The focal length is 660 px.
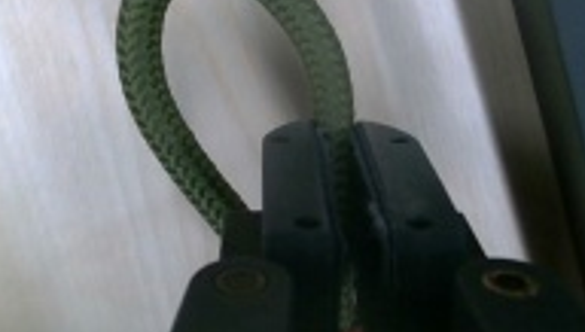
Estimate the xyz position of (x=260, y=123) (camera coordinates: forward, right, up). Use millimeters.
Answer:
(131, -6, 9)

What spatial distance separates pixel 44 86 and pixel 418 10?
7.5 centimetres

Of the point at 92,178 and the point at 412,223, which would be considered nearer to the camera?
the point at 412,223

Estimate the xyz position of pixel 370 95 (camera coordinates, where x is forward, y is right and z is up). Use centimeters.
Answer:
(12.7, 1.5, 1.4)

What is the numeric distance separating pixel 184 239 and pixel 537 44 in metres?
0.078

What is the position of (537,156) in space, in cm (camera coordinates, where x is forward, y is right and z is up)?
(12.6, 4.6, 0.2)

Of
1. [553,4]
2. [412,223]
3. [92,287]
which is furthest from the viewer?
[92,287]

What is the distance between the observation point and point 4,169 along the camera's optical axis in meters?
0.137

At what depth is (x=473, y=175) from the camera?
0.129 m

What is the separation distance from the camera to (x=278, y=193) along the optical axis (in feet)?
0.279

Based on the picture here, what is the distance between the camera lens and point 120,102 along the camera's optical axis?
13.1 cm

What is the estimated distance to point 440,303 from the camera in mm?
77

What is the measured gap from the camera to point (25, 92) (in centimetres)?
13.2

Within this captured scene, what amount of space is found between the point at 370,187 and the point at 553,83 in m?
0.054

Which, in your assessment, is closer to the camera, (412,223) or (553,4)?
(412,223)

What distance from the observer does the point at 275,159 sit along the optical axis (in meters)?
0.092

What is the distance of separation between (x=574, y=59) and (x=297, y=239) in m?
0.073

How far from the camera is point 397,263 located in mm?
76

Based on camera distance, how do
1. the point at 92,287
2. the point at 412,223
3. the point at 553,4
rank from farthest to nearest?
the point at 92,287
the point at 553,4
the point at 412,223

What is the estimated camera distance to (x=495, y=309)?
6.7 cm

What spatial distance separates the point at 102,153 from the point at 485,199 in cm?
7.7
